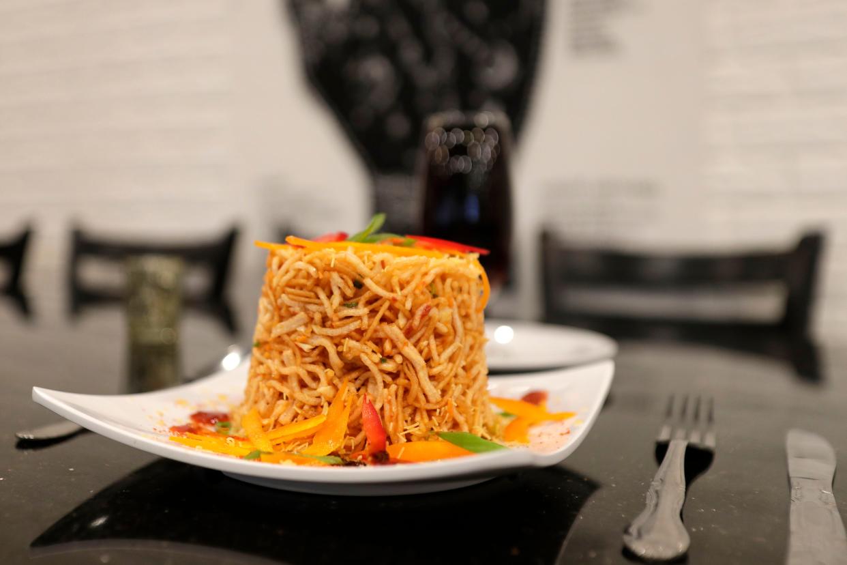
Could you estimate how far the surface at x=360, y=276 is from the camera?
Depth: 482mm.

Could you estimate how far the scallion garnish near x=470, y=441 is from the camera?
Depth: 431mm.

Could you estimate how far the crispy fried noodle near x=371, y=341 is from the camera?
Depth: 480mm.

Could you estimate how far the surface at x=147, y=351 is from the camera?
Depth: 669mm.

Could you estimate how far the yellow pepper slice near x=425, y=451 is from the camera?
Depth: 437mm.

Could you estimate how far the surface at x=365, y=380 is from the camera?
Depth: 480mm.

